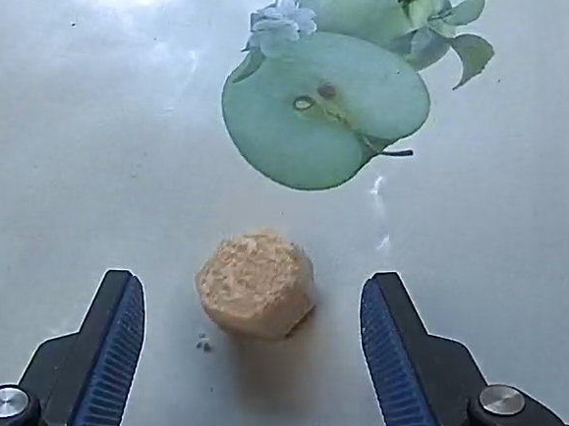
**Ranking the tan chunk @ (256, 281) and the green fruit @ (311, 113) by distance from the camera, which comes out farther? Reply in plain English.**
It would be the green fruit.

